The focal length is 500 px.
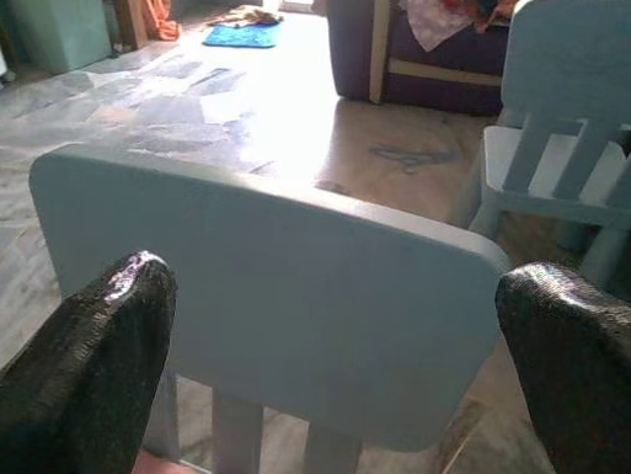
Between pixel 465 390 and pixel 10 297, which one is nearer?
pixel 465 390

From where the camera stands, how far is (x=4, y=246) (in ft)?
4.055

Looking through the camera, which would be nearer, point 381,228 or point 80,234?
point 381,228

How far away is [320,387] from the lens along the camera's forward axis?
380mm

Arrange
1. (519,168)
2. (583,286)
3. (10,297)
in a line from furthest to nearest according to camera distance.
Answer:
(10,297) → (519,168) → (583,286)

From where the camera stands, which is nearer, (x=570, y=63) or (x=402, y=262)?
(x=402, y=262)

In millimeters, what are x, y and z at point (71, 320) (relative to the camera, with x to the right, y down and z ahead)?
(-34, 12, 68)

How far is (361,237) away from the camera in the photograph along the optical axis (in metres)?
0.319

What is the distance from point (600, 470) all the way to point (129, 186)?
34.8 centimetres

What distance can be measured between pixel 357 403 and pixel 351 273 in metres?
0.111

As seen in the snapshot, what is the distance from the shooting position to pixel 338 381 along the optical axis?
37.1 centimetres

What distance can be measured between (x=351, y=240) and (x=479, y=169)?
1.002 meters

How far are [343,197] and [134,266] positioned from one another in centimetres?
26.2

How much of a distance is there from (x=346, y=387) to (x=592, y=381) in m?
0.314

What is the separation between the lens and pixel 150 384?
0.088 metres

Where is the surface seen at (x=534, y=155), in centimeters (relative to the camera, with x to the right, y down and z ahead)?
(39.2, -14.4, 90.9)

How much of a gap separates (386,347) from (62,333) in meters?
0.297

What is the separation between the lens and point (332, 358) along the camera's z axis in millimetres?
364

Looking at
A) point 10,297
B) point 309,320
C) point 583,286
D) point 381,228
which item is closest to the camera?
point 583,286

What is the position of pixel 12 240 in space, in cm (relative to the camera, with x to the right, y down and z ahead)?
(-77.8, 1.0, 125.3)

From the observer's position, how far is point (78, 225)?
0.394m

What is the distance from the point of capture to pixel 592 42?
0.763 m

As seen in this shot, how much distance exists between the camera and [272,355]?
382 millimetres
